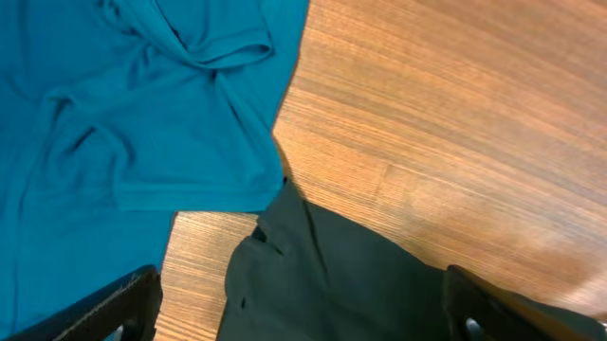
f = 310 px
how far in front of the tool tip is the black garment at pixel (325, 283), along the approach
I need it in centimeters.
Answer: Approximately 16.1cm.
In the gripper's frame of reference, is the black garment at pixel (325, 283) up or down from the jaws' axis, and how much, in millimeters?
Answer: Go 170mm down.
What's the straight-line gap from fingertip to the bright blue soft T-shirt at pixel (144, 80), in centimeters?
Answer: About 26.4cm straight-line.
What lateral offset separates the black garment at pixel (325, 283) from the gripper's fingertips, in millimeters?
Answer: My estimate is 23mm right.
